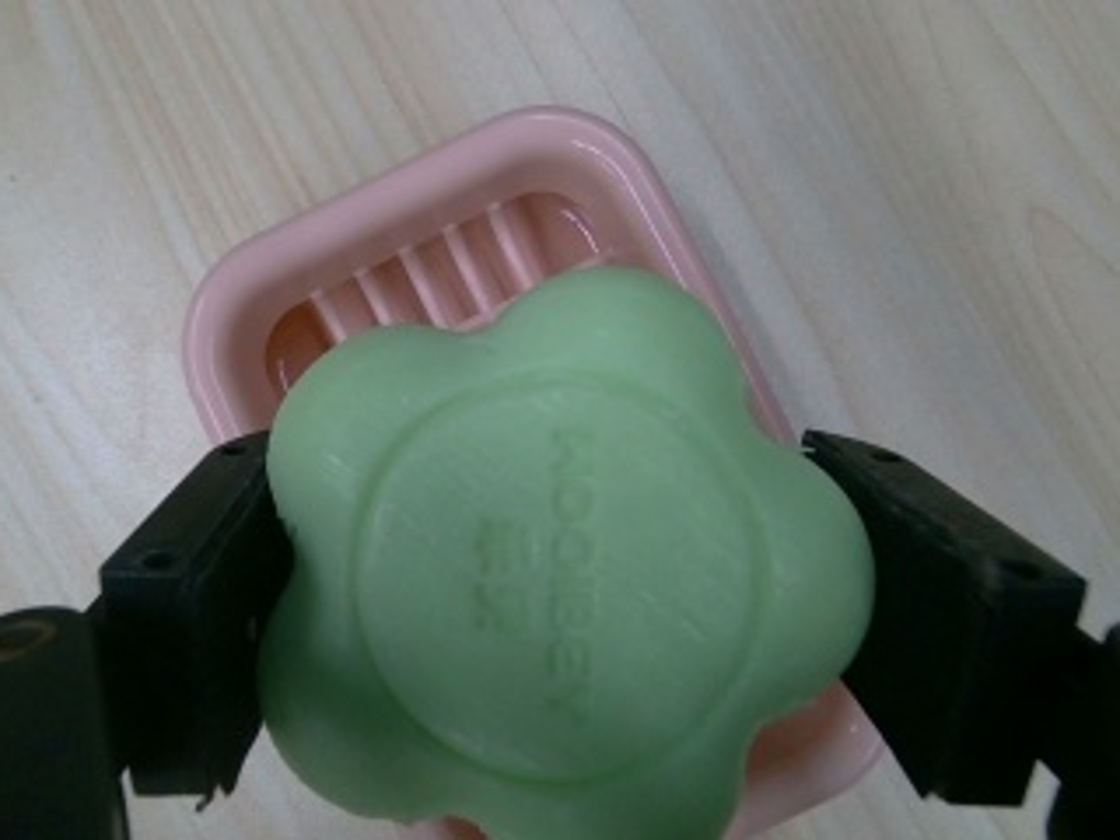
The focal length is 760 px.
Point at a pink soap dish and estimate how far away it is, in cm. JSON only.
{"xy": [530, 201], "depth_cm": 13.2}
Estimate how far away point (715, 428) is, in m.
0.071
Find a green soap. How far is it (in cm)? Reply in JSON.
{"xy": [579, 596], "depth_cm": 6.8}
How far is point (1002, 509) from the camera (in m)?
0.148
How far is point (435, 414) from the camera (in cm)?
7.1
